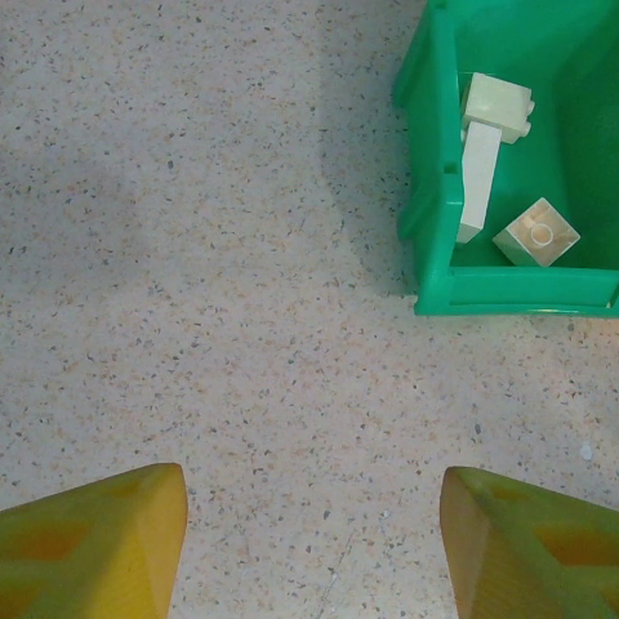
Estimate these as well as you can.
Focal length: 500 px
Question: With the camera held level facing south, which way from centre lies the green bin at (602,154), west or east?
Answer: west

Question: Where should a highlight box go to cover the white lego at (539,237), left or right?
Answer: right

